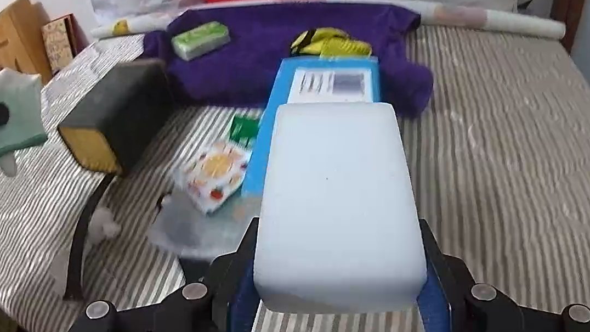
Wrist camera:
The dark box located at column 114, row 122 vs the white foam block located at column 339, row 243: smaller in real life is the white foam block.
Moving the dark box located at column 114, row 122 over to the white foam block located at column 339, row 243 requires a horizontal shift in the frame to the right.
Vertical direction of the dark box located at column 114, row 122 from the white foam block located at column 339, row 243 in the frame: up
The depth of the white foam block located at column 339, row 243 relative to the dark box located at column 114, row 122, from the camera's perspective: closer.
